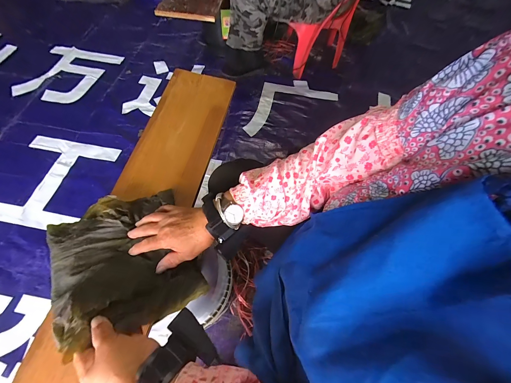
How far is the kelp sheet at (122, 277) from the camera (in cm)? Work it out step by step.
Edges: (52, 328), (200, 266)
True size ≈ 25.5 cm
Size in the image = √((200 - 52)² + (328 - 266)²) = 160 px
Focal length ≈ 240 px
Depth = focal length × true size / size in the image = 240 × 25.5 / 160 = 38.2 cm
